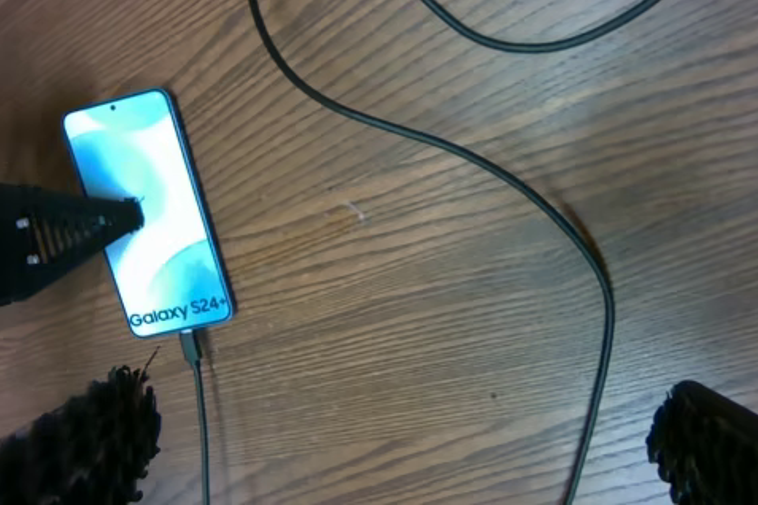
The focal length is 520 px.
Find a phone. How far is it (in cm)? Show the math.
Position in the image: (124, 132)
Edge pixels: (114, 98), (182, 329)
Size in pixels = √((182 - 114)² + (329 - 98)²) = 241 px
True size ≈ 16.2 cm
Depth = focal length · true size / size in pixels = 520 · 16.2 / 241 = 35.0 cm
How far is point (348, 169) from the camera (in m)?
0.302
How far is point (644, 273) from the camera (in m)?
0.261
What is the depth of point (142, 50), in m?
0.332
